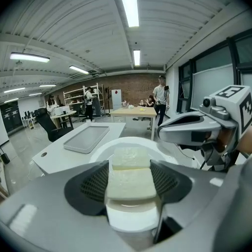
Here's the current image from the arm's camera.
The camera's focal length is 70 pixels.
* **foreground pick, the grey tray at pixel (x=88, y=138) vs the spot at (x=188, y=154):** the grey tray at pixel (x=88, y=138)
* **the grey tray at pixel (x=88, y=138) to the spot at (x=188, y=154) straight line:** 1.63 m
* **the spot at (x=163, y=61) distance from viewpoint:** 2.45 m
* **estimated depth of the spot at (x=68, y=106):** 2.07 m
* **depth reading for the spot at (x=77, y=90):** 3.80 m
